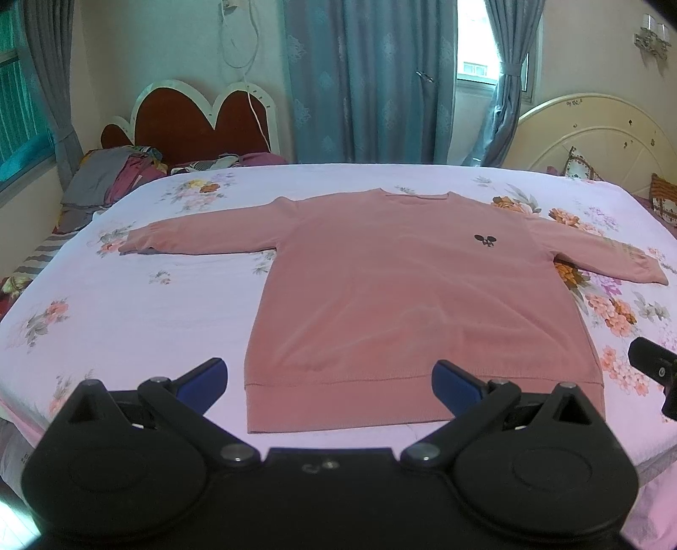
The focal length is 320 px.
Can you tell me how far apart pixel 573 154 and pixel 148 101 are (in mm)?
2627

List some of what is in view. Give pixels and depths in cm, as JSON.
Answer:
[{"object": "floral bedsheet", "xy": [140, 304], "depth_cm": 45.6}]

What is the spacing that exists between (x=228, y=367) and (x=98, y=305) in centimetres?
31.9

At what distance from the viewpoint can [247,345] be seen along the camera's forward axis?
1.274 feet

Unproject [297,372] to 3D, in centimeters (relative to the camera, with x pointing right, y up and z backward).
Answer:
(-4.0, -9.8, -35.4)

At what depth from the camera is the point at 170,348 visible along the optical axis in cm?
38.5

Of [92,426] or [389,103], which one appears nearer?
[92,426]

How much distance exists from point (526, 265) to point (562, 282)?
0.247ft

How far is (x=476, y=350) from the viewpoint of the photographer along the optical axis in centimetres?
36.2

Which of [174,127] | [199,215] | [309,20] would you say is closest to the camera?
[199,215]

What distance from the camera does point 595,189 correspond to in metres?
0.736

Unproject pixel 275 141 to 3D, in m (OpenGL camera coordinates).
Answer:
(-0.329, 0.840, -1.663)

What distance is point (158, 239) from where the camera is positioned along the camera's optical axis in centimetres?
59.4

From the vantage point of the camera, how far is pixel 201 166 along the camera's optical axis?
157.2 cm

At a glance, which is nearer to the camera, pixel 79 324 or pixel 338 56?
pixel 79 324

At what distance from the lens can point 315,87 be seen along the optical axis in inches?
54.61

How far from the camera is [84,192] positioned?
4.580ft

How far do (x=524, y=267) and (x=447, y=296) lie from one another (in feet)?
0.606
